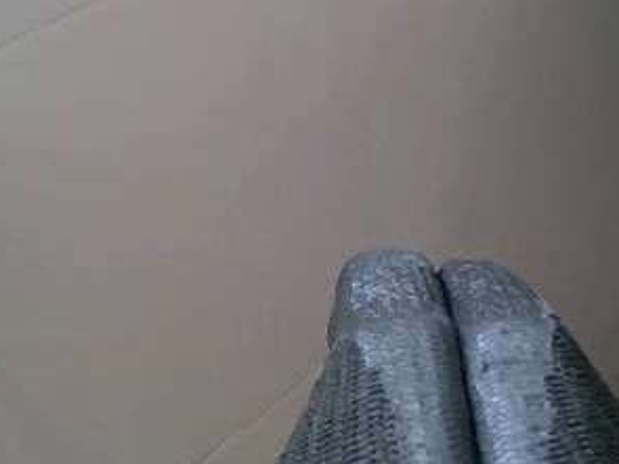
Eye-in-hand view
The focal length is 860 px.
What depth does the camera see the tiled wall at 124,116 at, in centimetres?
35

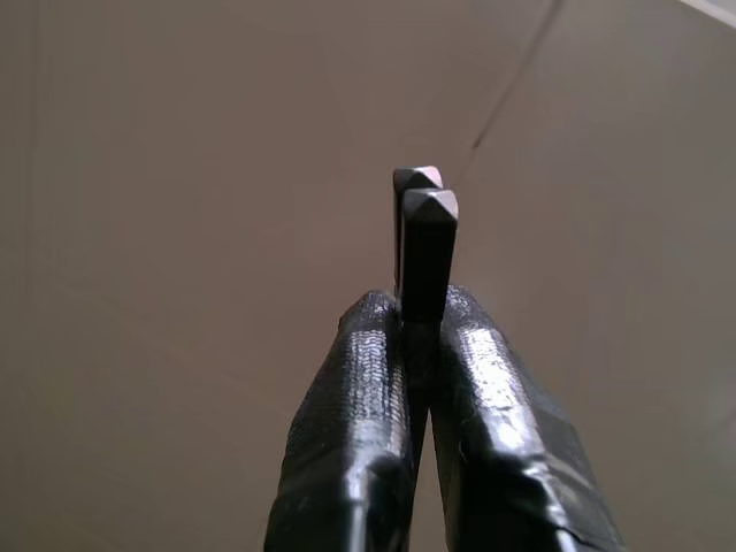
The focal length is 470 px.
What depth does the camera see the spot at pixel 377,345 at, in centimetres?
7

